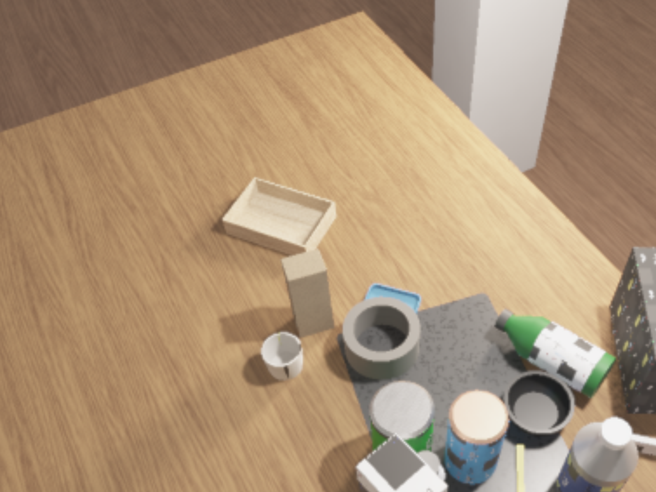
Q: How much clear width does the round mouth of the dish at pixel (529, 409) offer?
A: 79 millimeters.
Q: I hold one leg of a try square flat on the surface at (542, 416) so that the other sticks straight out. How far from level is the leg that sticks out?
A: 90°.
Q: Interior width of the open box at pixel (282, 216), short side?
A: 95 millimeters.
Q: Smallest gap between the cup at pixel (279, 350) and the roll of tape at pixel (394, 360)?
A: 57 millimeters.
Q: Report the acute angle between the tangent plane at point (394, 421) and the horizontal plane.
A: 1°.
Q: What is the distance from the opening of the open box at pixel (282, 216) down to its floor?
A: 30 millimeters.
